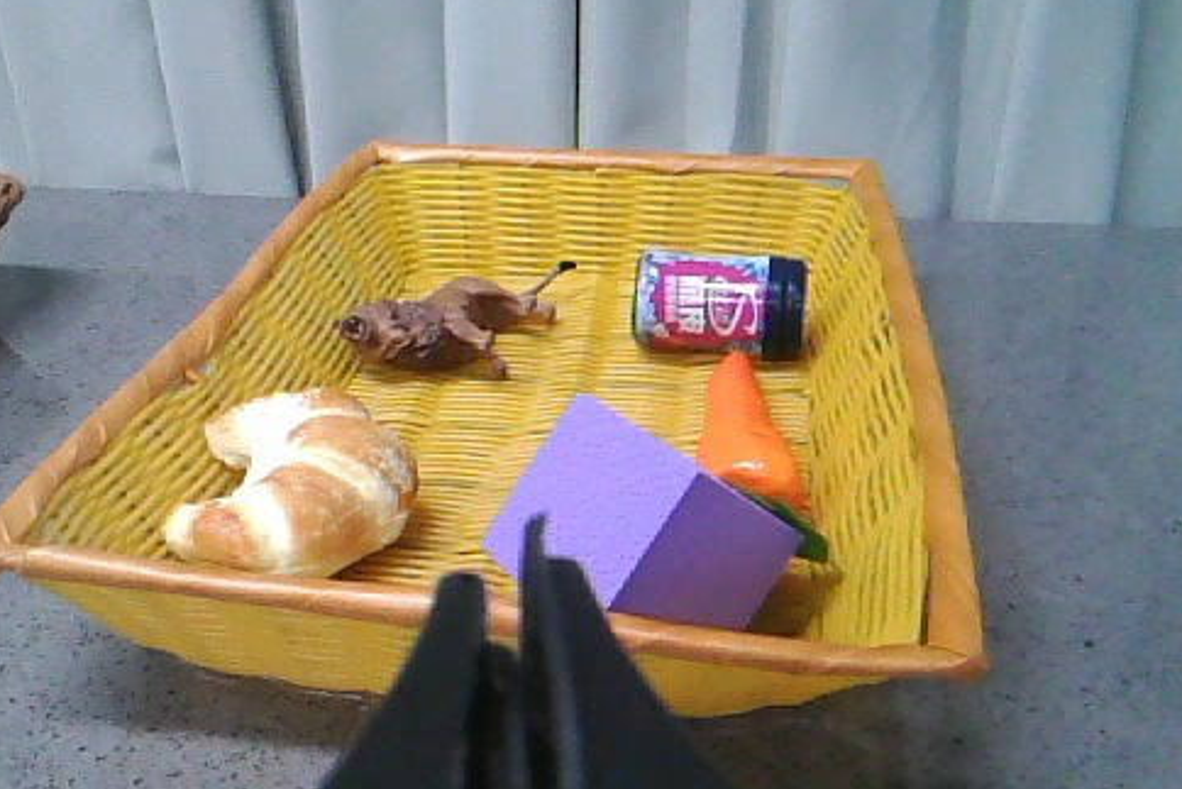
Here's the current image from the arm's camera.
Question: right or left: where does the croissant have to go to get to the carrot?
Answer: right

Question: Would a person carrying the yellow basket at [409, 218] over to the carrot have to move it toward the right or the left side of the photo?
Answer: right

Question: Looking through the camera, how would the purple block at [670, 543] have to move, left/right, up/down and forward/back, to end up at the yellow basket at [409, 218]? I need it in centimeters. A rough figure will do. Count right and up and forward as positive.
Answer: -10, 12, 33

